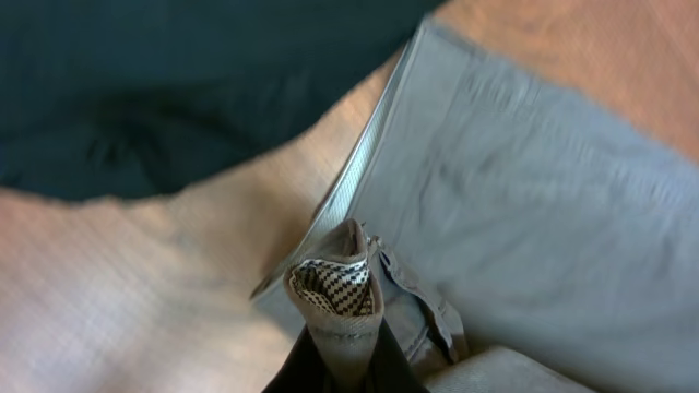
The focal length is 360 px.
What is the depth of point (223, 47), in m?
0.189
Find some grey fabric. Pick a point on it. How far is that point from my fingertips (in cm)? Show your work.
Where the fingertips would meet: pixel (347, 323), depth ~ 9.5 cm
Grey fabric: pixel (532, 205), depth ~ 26.4 cm
Forward = object depth - fingertip depth = 26.4 - 9.5 = 16.9 cm
Right of the fingertips ~ 13.7 cm
Down from the fingertips ~ -2.8 cm
Straight-line distance = sqrt(forward**2 + right**2 + down**2) = sqrt(16.9**2 + 13.7**2 + (-2.8)**2) = 21.9 cm
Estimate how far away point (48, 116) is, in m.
0.177
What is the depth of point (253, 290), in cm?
22.9
